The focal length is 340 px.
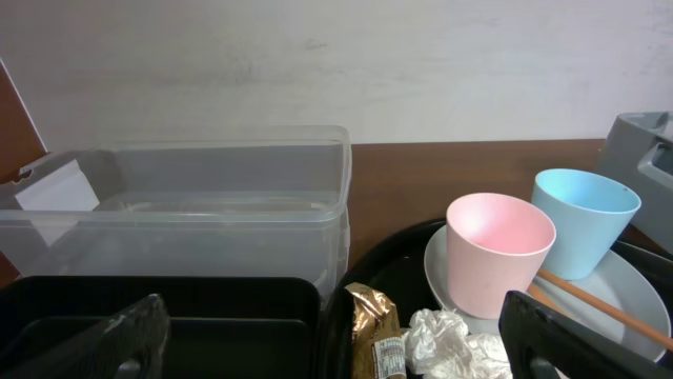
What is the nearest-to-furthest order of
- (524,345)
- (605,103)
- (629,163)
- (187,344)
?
(524,345) < (187,344) < (629,163) < (605,103)

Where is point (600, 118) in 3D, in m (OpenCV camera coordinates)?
(0.466, -0.128, 0.599)

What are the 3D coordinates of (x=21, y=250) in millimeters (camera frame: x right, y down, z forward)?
(-268, 50, 286)

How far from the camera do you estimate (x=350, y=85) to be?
0.577 meters

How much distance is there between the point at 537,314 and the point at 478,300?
0.674ft

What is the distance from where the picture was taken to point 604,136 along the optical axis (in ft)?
2.017

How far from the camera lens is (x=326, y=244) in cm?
26.6

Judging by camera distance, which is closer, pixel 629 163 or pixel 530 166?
pixel 629 163

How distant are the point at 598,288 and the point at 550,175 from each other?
0.111 metres

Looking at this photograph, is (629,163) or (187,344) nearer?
(187,344)

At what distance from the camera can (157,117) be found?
1.984 feet

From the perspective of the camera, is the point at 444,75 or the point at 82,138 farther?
the point at 82,138

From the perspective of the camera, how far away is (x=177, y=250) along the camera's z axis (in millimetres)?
270

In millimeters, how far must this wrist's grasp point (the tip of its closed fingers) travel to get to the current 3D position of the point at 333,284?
219

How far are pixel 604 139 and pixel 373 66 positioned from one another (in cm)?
44.5

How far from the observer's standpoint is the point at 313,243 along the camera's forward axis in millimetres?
263

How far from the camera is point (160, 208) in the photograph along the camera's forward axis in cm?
44.2

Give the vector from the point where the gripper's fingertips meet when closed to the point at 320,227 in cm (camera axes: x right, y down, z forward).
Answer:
(-1.2, -0.6, 15.7)

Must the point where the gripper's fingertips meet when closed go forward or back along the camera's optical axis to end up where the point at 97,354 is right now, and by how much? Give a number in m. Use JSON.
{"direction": "back", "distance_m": 0.027}

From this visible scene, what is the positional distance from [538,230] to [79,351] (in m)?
0.279

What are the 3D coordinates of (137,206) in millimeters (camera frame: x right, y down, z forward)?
(-264, 21, 446)

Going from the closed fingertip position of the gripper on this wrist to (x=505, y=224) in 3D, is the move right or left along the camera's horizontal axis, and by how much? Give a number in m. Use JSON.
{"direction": "right", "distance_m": 0.136}

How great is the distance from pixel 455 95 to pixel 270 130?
1.079 feet

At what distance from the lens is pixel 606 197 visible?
0.992ft

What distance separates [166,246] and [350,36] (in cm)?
42.4

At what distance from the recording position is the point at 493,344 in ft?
0.747

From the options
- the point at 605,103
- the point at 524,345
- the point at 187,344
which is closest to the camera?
the point at 524,345
